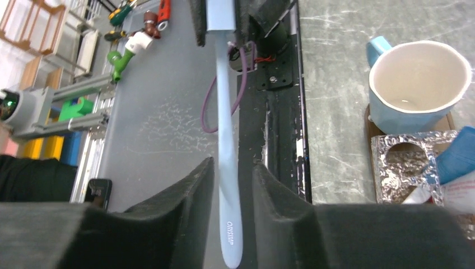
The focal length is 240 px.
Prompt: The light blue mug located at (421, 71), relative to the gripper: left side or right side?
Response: right

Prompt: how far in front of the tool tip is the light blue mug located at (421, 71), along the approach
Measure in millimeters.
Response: 144 mm

